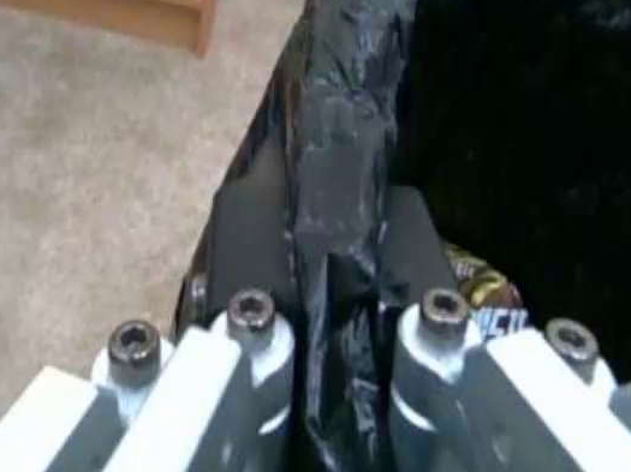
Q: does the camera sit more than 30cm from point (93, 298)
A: yes
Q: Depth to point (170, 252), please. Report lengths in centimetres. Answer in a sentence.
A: The distance from the camera to point (170, 252) is 58.1cm.
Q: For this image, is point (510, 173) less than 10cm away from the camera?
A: no
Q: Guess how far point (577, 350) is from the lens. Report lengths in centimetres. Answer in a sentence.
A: Relative to the camera, point (577, 350) sits at a depth of 8.8cm.
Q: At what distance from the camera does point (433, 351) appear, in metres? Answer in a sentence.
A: The distance from the camera to point (433, 351) is 0.091m.
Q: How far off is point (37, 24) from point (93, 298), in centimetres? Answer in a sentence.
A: Point (93, 298) and point (37, 24) are 38.3cm apart.
